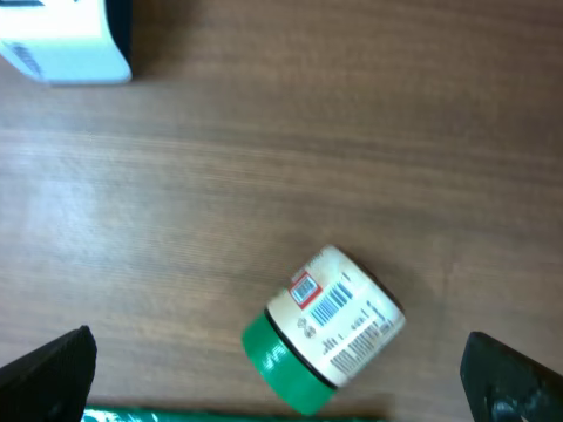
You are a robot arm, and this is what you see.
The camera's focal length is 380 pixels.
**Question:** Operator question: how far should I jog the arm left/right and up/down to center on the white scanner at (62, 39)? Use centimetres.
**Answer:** 14.6 cm to the left / 7.0 cm up

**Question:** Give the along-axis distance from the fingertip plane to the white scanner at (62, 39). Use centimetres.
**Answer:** 20.3 cm

